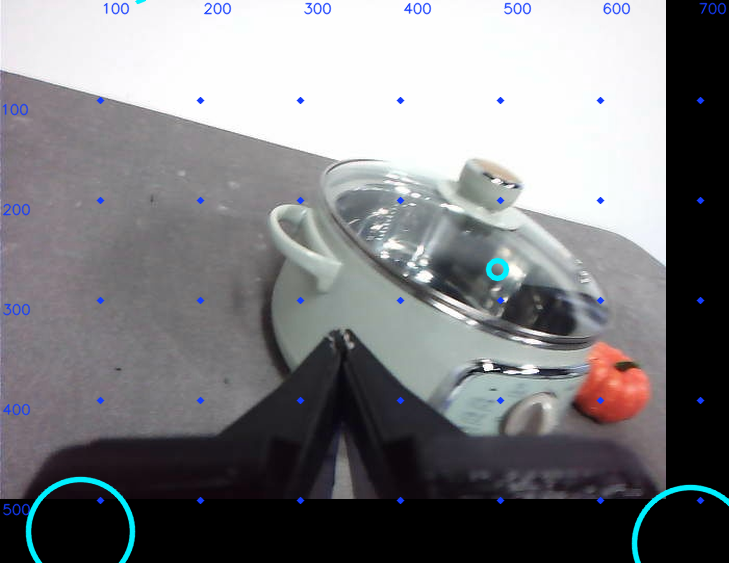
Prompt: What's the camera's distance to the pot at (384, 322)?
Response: 0.287 m, roughly.

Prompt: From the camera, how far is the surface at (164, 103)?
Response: Close to 0.755 m.

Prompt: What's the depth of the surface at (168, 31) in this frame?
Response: Around 0.697 m.

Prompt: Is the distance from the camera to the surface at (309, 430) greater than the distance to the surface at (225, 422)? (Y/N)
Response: N.

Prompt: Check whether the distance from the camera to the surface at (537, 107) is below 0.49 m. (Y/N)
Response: N.

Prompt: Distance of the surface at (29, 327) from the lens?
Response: Looks like 0.325 m.

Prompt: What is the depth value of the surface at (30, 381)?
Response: 0.293 m from the camera.

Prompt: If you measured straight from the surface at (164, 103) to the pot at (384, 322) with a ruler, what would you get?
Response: Straight line: 0.624 m.

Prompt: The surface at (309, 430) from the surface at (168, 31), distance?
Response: Best guess: 0.752 m.

